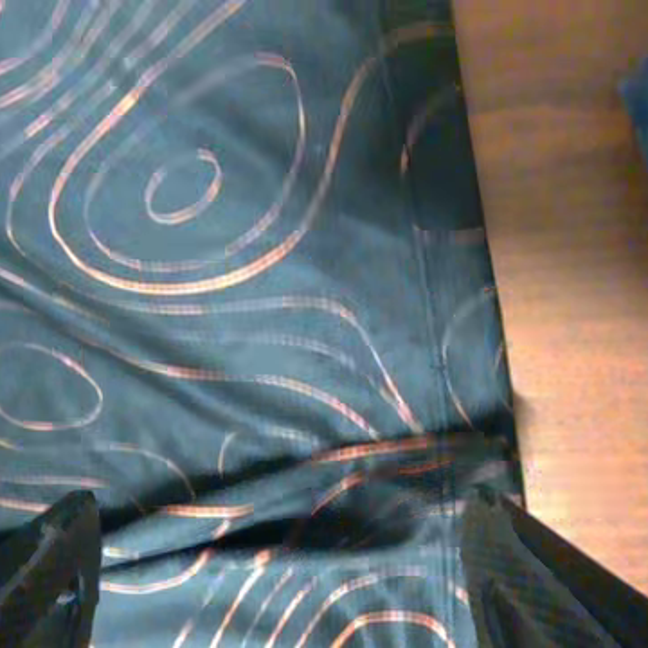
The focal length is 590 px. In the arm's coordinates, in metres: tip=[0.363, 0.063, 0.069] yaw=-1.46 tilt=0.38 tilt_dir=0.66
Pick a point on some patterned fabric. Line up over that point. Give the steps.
Patterned fabric: pixel (67, 270)
Where the gripper would land: (333, 411)
Offset right in the picture: about -0.084 m
Offset up in the picture: about 0.041 m
Picture right, in the arm's axes = (cos(yaw), sin(yaw)) = (cos(-1.46), sin(-1.46)) = (0.111, -0.994)
Picture up, in the arm's axes = (-sin(yaw), cos(yaw)) = (0.994, 0.111)
Move = offset right * picture right + offset up * picture up = -0.084 * (0.111, -0.994) + 0.041 * (0.994, 0.111) = (0.031, 0.088) m
New position = tip + move = (0.363, 0.063) + (0.031, 0.088) = (0.394, 0.151) m
Length of the move = sqrt(0.031^2 + 0.088^2) = 0.093 m
Lined up before moving (within 0.02 m)? 0.093 >= 0.02, so no
